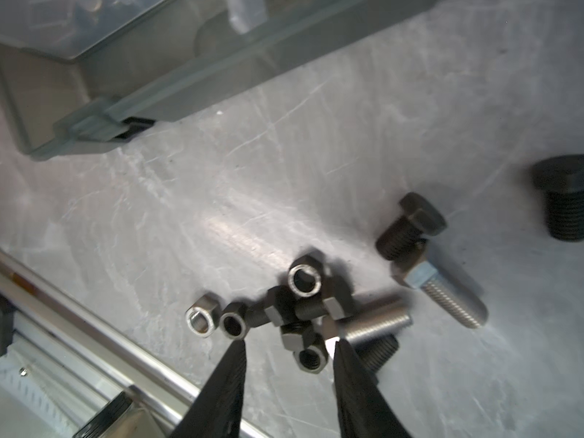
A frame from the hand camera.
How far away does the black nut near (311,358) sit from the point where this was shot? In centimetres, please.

Close to 16.5 centimetres.

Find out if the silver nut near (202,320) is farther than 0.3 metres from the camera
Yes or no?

No.

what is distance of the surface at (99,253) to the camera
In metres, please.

About 0.209 metres.

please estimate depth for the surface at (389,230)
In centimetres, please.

13.2 centimetres or so.

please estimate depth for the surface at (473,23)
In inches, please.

It's about 4.4 inches away.

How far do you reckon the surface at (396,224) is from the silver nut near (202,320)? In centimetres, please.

About 14.9 centimetres apart.

